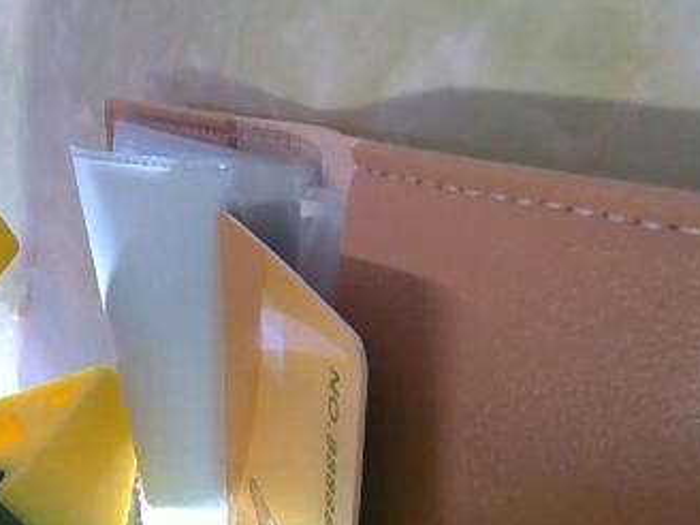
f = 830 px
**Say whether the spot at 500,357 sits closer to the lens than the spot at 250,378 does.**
yes

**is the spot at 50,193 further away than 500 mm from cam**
no

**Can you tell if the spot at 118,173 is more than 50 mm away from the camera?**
yes

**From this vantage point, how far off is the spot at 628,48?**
approximately 71 mm

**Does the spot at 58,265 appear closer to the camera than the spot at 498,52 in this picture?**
no

